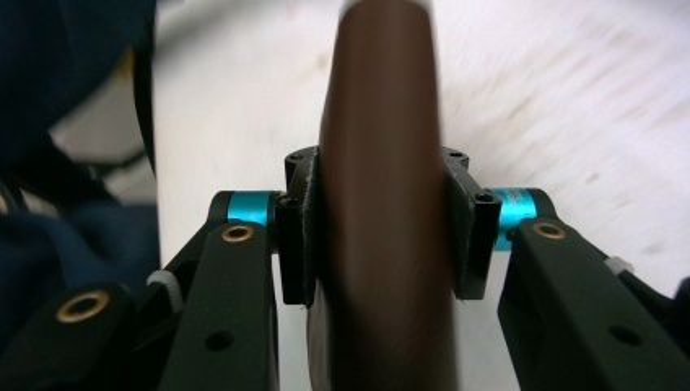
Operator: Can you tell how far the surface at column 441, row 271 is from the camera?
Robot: about 83 mm
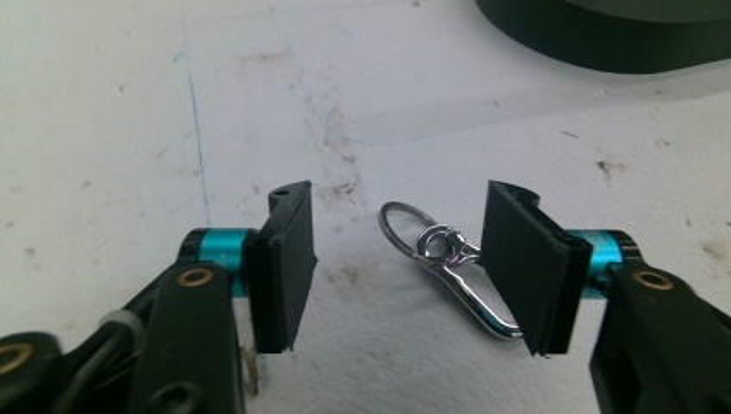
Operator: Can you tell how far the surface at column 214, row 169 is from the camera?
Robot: about 156 mm
